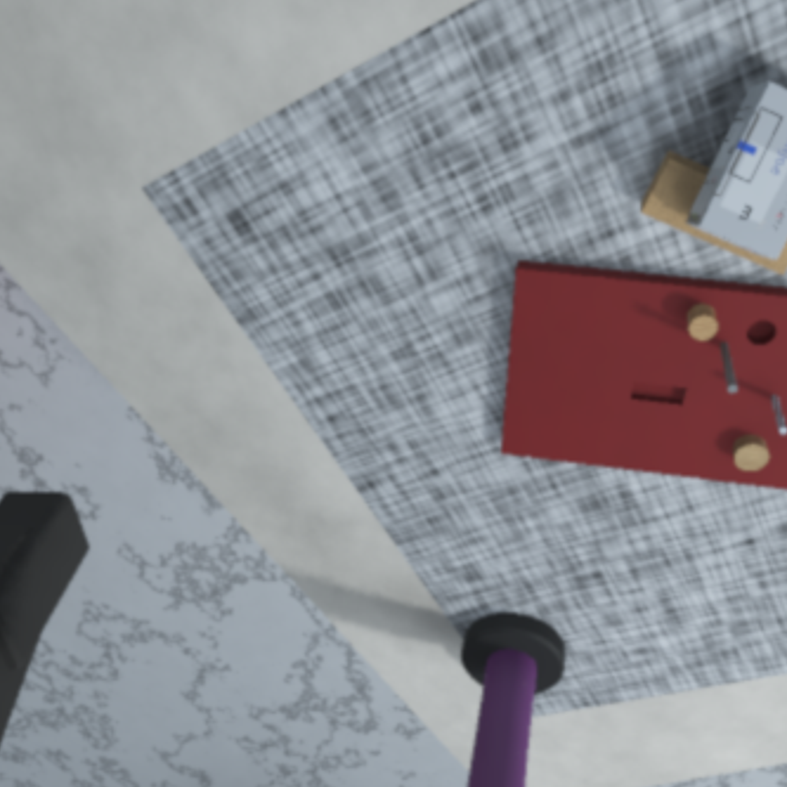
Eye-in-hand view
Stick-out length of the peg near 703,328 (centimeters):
1.5
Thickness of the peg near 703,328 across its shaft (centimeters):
1.6
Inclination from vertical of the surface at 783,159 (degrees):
70
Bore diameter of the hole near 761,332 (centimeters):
1.7
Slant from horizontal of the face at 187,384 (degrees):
0
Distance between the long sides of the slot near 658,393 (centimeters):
1.3
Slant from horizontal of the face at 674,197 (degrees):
0
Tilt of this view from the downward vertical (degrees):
36
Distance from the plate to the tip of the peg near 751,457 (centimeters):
1.1
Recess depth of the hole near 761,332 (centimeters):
1.0
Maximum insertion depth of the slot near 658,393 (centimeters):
0.7
